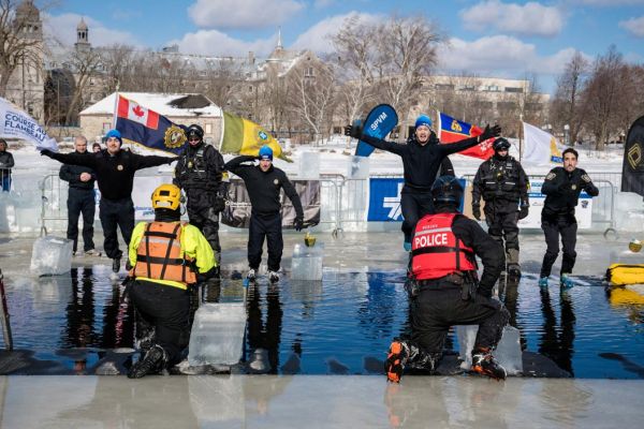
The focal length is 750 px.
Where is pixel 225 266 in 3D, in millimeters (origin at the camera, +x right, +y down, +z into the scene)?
(-1511, 819, 11781)

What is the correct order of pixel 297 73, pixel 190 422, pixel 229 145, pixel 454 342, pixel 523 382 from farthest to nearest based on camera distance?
pixel 297 73 > pixel 229 145 > pixel 454 342 > pixel 523 382 > pixel 190 422

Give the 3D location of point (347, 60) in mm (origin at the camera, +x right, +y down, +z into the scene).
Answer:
(2203, -13454, 65438)

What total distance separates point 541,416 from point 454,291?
1126 mm

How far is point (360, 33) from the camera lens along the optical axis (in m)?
64.2

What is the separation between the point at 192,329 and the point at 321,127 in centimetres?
6190

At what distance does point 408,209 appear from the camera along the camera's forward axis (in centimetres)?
935

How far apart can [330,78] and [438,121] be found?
50020 mm

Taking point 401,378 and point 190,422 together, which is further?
point 401,378

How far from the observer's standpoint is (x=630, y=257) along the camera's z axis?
43.0ft

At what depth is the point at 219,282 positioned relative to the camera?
32.8 ft

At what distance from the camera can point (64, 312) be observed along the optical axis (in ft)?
26.9

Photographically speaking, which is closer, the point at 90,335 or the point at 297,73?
the point at 90,335

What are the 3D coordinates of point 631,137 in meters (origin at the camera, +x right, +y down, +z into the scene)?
(5.55, -1.38, 13.44)

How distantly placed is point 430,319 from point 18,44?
61625 mm

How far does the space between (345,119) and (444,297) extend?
69.5 m

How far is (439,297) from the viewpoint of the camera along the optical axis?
18.5ft

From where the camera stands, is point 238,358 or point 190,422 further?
point 238,358

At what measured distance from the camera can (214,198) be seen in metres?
10.4

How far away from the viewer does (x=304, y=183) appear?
1559 centimetres

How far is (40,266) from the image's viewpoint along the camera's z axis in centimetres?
1046

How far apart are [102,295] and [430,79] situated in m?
60.1

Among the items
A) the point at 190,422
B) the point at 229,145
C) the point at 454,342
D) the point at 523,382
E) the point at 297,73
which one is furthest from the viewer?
the point at 297,73
